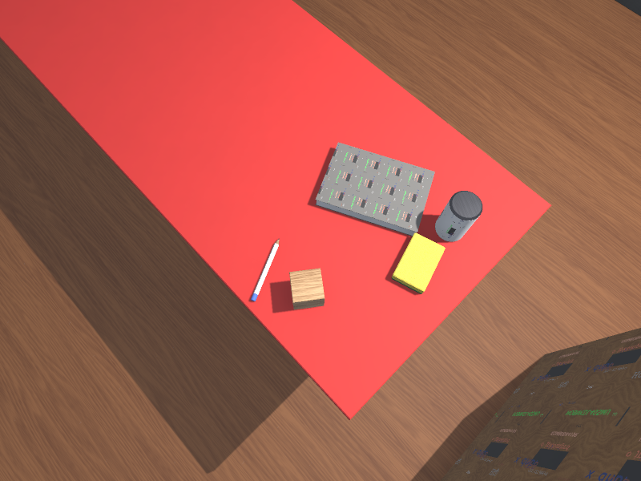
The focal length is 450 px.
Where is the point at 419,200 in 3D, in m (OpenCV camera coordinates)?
(0.219, -0.090, 0.991)

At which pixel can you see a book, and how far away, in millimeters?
(375, 189), 999 millimeters

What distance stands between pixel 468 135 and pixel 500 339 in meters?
0.842

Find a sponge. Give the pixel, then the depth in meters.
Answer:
(418, 263), 0.938 meters

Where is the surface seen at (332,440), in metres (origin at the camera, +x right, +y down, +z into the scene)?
(0.040, 0.639, 1.429)

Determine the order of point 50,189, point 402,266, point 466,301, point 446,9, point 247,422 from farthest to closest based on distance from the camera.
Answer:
point 446,9 > point 50,189 > point 466,301 > point 247,422 > point 402,266

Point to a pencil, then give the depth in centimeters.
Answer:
[265,271], 94.2 centimeters

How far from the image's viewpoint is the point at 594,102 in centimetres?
194.3

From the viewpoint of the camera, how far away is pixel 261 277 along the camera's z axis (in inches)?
36.89

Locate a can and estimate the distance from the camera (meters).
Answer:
(458, 216), 0.876 meters

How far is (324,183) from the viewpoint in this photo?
1.002 m

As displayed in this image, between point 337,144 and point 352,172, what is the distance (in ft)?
0.266

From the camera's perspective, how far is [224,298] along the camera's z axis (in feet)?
5.230

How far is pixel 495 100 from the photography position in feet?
6.358

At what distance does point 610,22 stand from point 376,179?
6.239ft

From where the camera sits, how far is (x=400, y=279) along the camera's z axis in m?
0.926

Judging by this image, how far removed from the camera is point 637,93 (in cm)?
196.5

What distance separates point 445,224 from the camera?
3.047 feet

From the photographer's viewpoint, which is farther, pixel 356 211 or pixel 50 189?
pixel 50 189

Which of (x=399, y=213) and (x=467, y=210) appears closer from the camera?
(x=467, y=210)

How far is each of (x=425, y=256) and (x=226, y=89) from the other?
64.6cm
